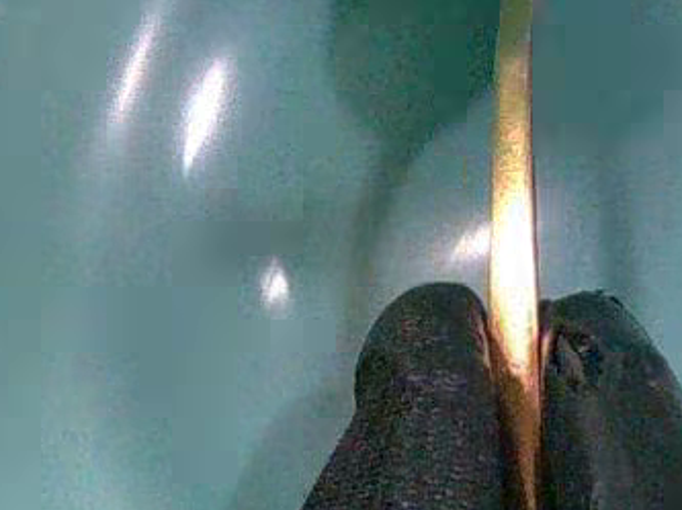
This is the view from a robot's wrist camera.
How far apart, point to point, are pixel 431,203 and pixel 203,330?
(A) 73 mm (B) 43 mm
B
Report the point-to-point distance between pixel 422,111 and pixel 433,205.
16 mm
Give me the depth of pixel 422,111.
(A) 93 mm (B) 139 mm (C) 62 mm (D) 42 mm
B
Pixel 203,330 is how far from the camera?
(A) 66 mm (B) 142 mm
B
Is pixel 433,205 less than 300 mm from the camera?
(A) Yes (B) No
A
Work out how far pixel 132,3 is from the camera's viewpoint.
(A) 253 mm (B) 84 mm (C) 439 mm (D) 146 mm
D
